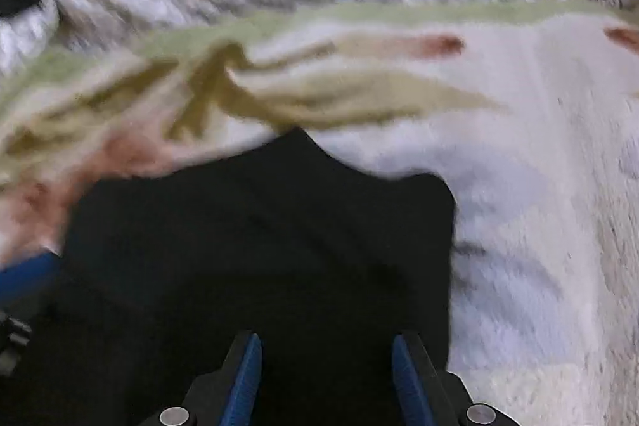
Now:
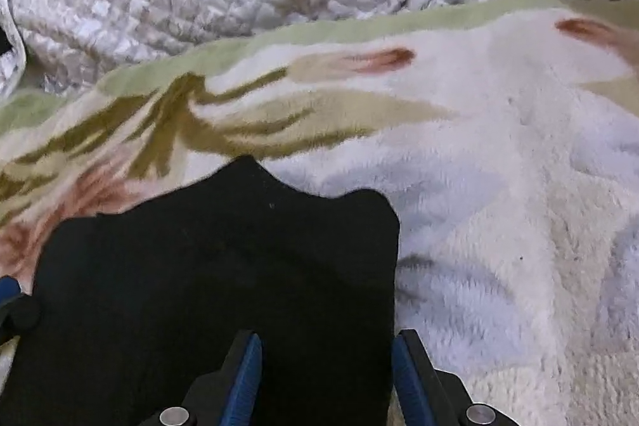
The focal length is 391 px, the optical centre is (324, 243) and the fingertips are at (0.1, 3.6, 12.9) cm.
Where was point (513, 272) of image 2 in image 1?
[561, 268]
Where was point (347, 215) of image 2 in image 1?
[399, 197]
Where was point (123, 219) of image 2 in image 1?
[159, 185]
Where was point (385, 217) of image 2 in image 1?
[441, 201]
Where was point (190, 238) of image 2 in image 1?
[229, 209]
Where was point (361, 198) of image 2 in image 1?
[416, 181]
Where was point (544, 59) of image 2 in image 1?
[594, 64]
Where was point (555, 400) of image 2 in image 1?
[596, 399]
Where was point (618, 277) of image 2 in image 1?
out of view
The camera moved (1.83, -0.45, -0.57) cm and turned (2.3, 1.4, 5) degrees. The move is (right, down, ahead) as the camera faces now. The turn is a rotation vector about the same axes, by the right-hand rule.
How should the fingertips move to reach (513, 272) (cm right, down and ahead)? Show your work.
In image 1: (561, 268)
Lens distortion: too large to triangulate
Estimated depth ≈ 15.1 cm
Right of the camera ≈ 8.0 cm
Down from the camera ≈ 1.2 cm
Offset = (right, down, depth) − fingertips = (8.0, 1.2, 15.1) − (0.1, 3.6, 12.9) = (7.9, -2.4, 2.2) cm
Would the fingertips close on that exact spot? no
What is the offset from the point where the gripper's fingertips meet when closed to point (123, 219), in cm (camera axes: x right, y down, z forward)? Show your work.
In image 1: (159, 185)
Lens distortion: too large to triangulate
Estimated depth ≈ 20.2 cm
Right of the camera ≈ -11.4 cm
Down from the camera ≈ -1.4 cm
Offset = (right, down, depth) − fingertips = (-11.4, -1.4, 20.2) − (0.1, 3.6, 12.9) = (-11.5, -5.0, 7.3) cm
Would the fingertips close on that exact spot? no
